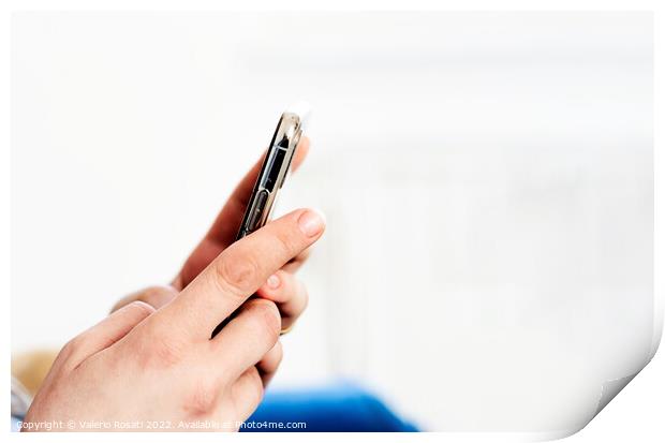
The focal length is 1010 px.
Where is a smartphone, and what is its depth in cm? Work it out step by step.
Pixel: (271, 175)
Edges: (211, 336), (301, 102)
Size in pixels = sqrt((301 - 211)^2 + (336 - 102)^2) = 251 px
Real size ≈ 14.3 cm
Distance = focal length * real size / size in pixels = 1010 * 14.3 / 251 = 57.5 cm
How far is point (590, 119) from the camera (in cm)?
75.4
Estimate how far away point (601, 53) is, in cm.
73.8
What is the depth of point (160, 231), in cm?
80.8
